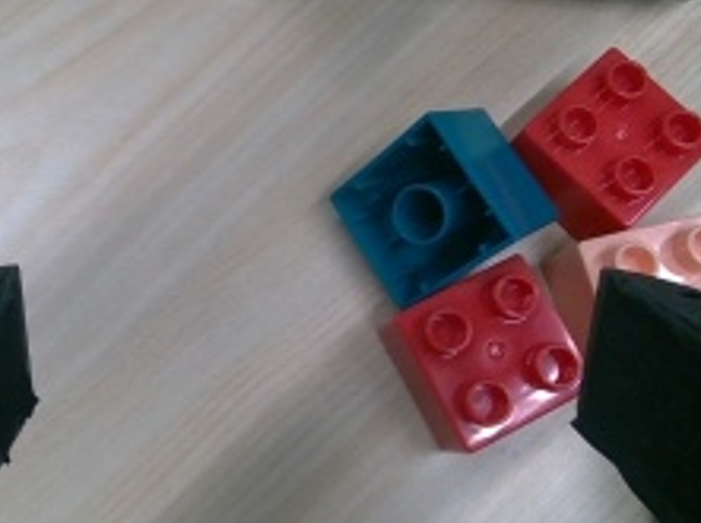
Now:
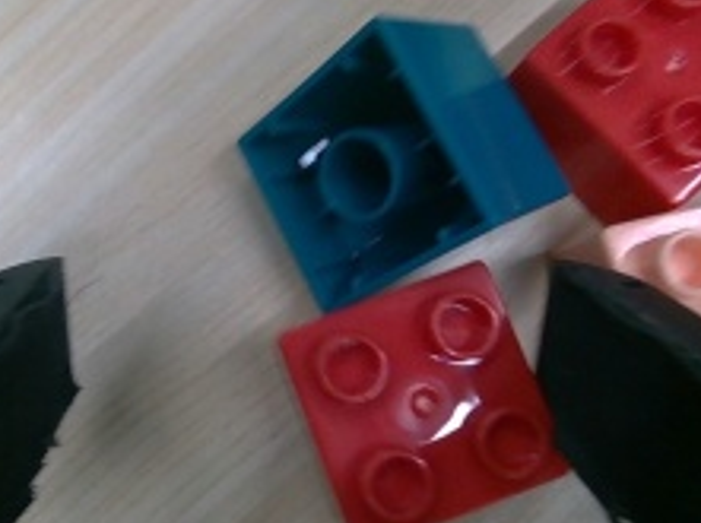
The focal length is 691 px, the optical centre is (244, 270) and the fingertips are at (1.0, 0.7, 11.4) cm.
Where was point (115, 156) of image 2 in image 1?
[236, 199]
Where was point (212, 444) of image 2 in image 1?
[315, 397]
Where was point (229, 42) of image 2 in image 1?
[314, 120]
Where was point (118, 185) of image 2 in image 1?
[239, 219]
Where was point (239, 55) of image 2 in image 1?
[321, 129]
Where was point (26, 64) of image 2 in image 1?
[170, 134]
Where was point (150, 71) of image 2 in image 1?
[258, 139]
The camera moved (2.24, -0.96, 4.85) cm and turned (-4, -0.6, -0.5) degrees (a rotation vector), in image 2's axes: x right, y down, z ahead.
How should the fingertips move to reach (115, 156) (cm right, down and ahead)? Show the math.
In image 1: (236, 199)
Lens distortion: small
With the camera's turn undone = (236, 199) rotated by (4, 0.6, 0.5) degrees = (244, 150)
Shift in x = 244 - 115 = 129 px
Pixels from centre = 244 - 244 = 0 px
Depth = (focal length * move right - pixels from centre * move ahead) / shift = (691 * 2.24 - 0 * 4.85) / 129 = (1547.84 - 0) / 129 = 1547.84 / 129 = 12.0 cm
Right of the camera = (x - centre x) * depth / focal length = (115 - 244) * 12.0 / 691 = -2.2 cm
Down from the camera = (y - centre y) * depth / focal length = (156 - 270) * 12.0 / 691 = -2.0 cm
From the fingertips = (right, down, depth) - fingertips = (-2.2, -2.0, 12.0) - (1.0, 0.7, 11.4) = (-3.2, -2.7, 0.6) cm
Between the fingers? no
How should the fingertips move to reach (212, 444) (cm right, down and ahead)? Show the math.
In image 1: (315, 397)
Lens distortion: small
With the camera's turn undone = (315, 397) rotated by (4, 0.6, 0.5) degrees = (321, 348)
Shift in x = 321 - 212 = 109 px
Pixels from centre = 321 - 244 = 77 px
Depth = (focal length * move right - pixels from centre * move ahead) / shift = (691 * 2.24 - 77 * 4.85) / 109 = (1547.84 - 373.45) / 109 = 1174.39 / 109 = 10.8 cm
Right of the camera = (x - centre x) * depth / focal length = (212 - 244) * 10.8 / 691 = -0.5 cm
Down from the camera = (y - centre y) * depth / focal length = (444 - 270) * 10.8 / 691 = 2.7 cm
From the fingertips = (right, down, depth) - fingertips = (-0.5, 2.7, 10.8) - (1.0, 0.7, 11.4) = (-1.5, 2.0, -0.6) cm
Between the fingers? maybe
